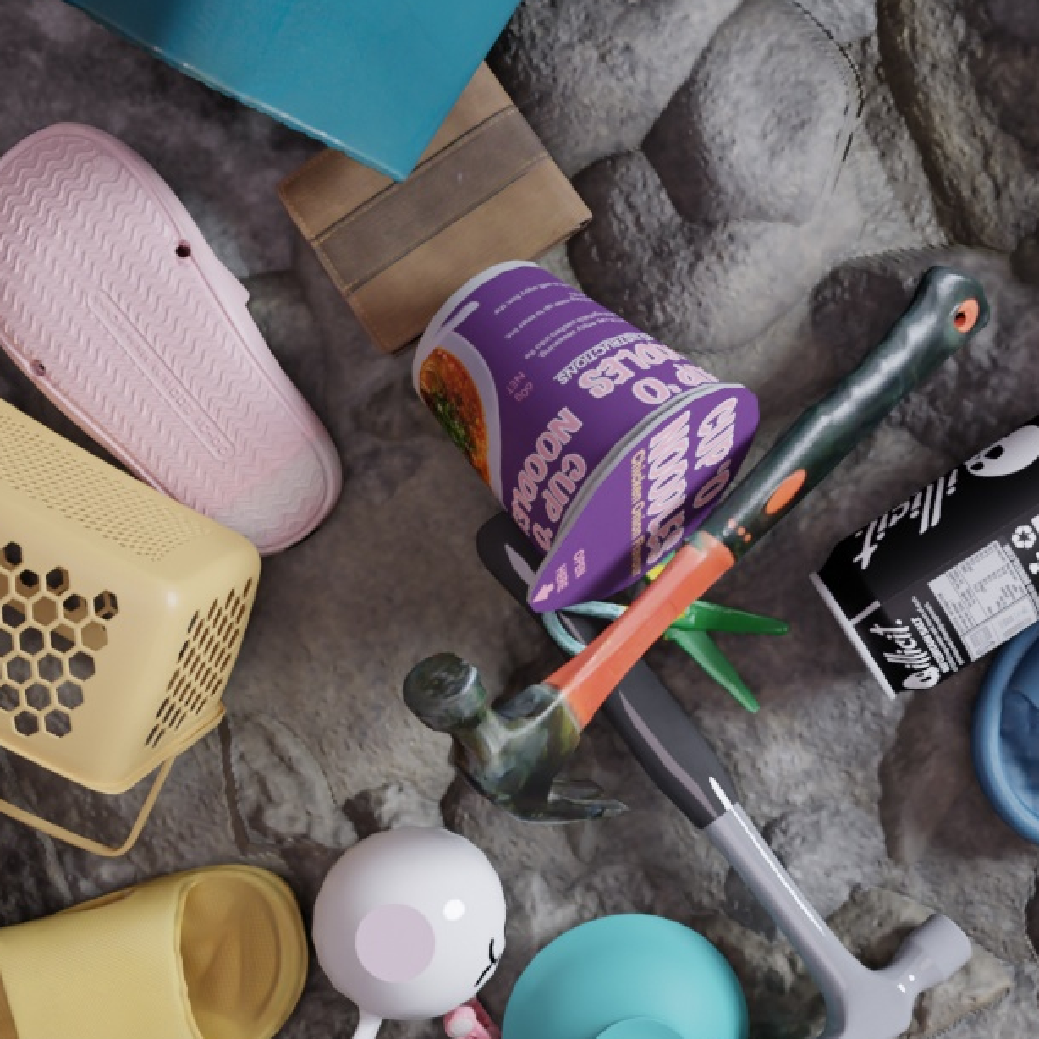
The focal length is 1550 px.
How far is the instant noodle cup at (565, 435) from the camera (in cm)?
69.7
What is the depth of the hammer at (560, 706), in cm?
68.8
